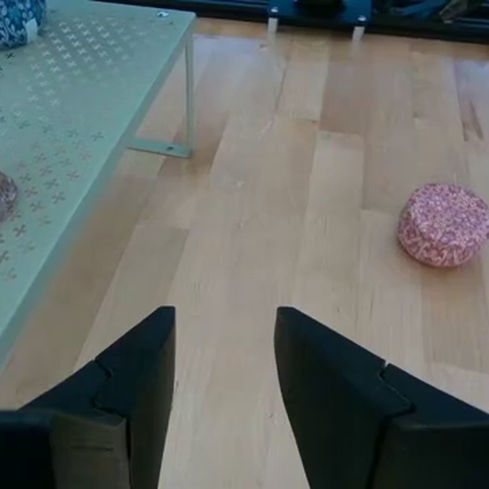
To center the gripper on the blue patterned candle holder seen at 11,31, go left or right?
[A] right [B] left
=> B
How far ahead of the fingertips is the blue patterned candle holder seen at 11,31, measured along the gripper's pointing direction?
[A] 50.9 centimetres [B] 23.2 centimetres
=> B
